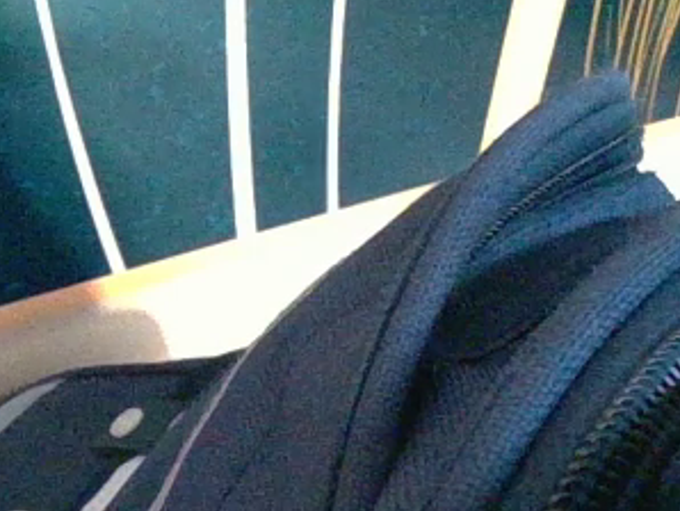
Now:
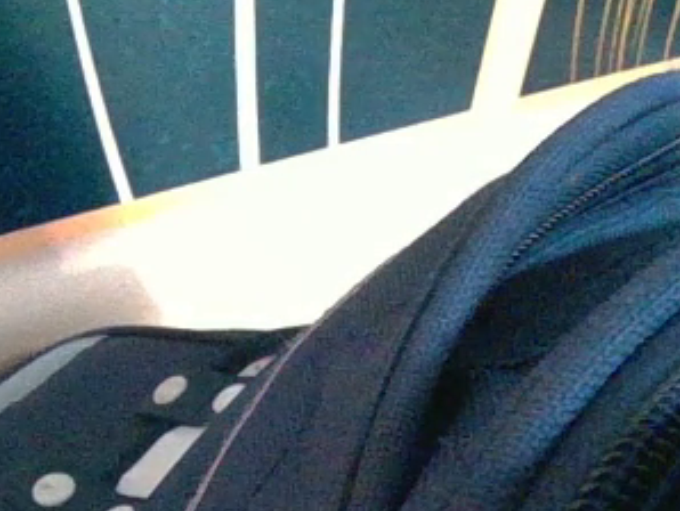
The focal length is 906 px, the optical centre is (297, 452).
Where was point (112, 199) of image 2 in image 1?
[105, 271]
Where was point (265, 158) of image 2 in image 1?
[262, 226]
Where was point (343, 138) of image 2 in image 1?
[343, 203]
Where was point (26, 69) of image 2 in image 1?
[12, 148]
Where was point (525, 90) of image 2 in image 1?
hidden
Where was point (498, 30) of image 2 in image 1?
[501, 94]
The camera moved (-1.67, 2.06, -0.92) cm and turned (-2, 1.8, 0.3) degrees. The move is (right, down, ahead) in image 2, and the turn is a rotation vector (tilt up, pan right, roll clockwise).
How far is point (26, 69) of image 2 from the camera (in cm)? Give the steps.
Same point in image 1: (12, 148)
Lens distortion: small
With the camera's turn undone = (12, 148) rotated by (2, -1.8, -0.3) degrees = (-25, 111)
Disparity in x = -25 − 26 = -51 px
Pixels from centre = -25 − 297 = -322 px
Depth = (focal length × move right − pixels from centre × move ahead) ÷ disparity = (906 × (-1.67) − (-322) × (-0.92)) ÷ (-51) = (-1513.02 − 296.24) ÷ (-51) = -1809.26 ÷ (-51) = 35.5 cm
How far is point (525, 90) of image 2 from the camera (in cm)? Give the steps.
Same point in image 1: hidden, so can't triangulate
Depth by eye ≈ 56.1 cm
